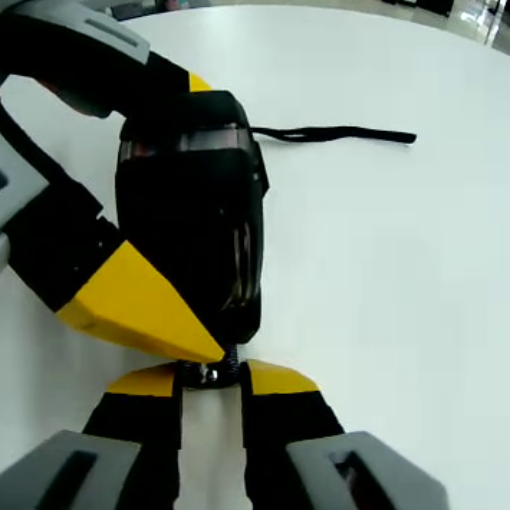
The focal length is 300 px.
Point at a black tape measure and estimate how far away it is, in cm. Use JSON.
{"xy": [190, 210], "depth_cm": 8.0}
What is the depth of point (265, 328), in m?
0.129
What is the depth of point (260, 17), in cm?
34.6
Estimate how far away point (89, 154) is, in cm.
20.5
